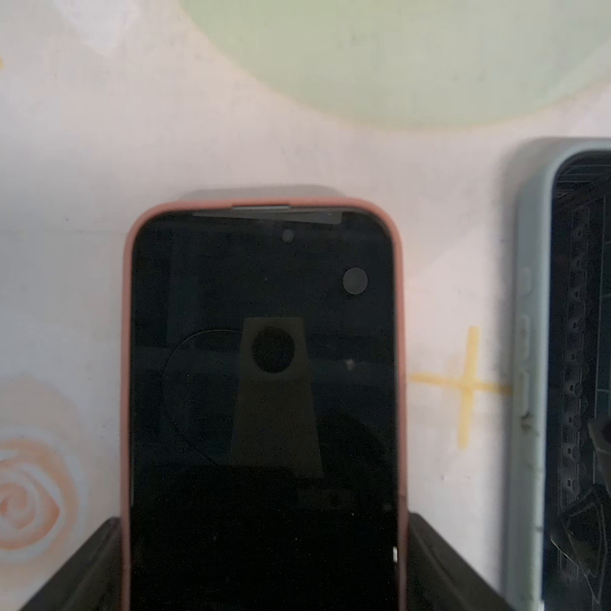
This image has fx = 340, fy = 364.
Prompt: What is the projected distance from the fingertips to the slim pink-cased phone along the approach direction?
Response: 0.035 m

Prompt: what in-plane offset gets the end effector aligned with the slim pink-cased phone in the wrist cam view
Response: 0.011 m to the right / 0.074 m up

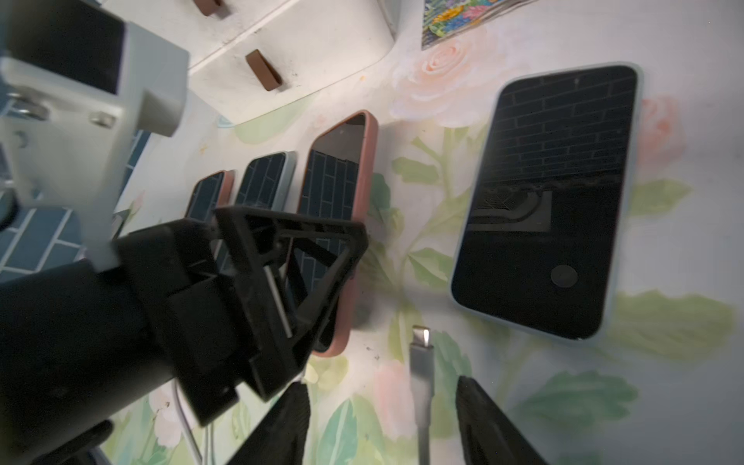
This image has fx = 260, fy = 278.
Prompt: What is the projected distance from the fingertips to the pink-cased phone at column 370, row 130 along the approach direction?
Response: 0.129 m

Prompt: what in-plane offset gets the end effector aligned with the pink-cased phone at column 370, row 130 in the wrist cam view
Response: 0.005 m to the left / 0.072 m up

